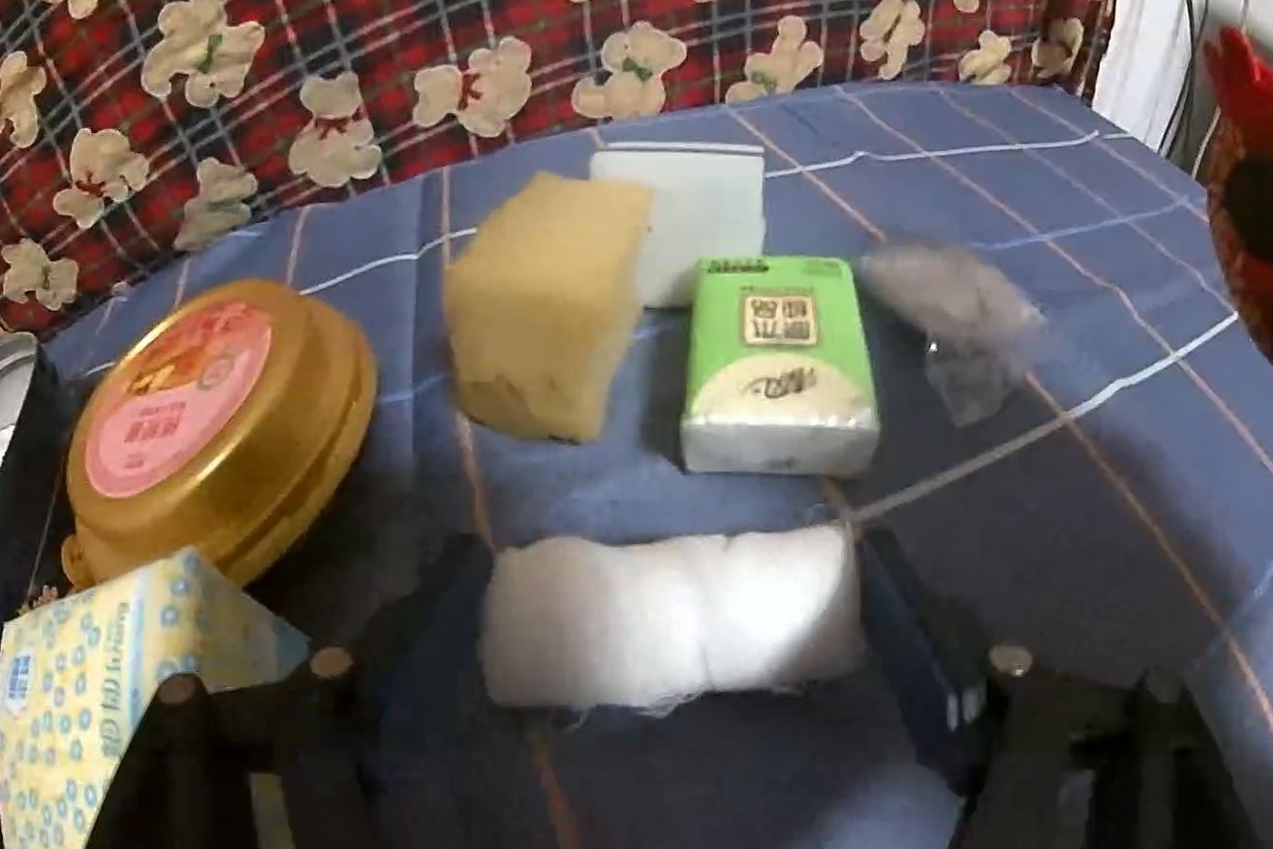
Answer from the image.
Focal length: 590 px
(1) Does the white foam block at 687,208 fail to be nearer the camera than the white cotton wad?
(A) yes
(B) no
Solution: A
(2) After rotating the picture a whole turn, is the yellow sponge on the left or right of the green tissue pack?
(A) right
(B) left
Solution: B
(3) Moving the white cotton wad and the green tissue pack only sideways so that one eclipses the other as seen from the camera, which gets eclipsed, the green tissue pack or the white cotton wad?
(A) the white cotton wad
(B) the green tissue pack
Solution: B
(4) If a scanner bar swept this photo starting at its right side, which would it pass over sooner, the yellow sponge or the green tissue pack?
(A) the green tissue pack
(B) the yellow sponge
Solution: A
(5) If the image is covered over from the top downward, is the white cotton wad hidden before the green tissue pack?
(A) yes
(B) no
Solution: B
